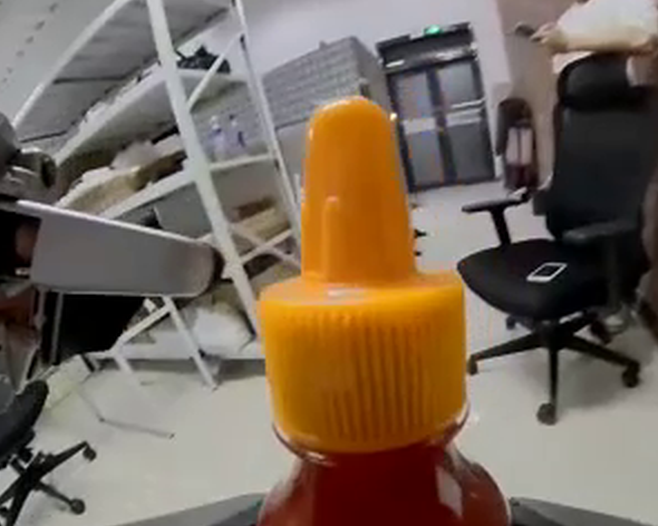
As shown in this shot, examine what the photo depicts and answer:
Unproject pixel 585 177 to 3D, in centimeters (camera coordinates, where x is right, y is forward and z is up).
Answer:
(87.0, 97.0, 33.7)

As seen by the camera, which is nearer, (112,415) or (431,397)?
(431,397)

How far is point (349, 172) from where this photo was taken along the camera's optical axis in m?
0.068

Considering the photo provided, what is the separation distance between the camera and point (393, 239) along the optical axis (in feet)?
0.220

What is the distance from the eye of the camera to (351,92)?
8.045 ft

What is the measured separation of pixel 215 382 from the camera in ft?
5.443

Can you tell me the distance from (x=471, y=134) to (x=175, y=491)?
6.429 meters

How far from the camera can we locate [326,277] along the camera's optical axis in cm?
6.9

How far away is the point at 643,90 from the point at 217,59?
170.2 centimetres

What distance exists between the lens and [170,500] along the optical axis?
100.2 centimetres

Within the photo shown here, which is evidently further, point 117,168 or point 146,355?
point 146,355

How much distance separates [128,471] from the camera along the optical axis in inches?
47.13

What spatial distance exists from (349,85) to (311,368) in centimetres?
274.5

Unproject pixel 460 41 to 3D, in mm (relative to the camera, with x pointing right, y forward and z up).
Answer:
(2119, 5246, 3989)

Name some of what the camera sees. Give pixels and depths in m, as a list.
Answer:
- red sauce bottle (380,518): 0.057 m

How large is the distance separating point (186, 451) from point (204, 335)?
53.7cm

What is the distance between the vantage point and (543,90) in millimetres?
3070

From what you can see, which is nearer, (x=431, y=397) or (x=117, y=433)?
(x=431, y=397)
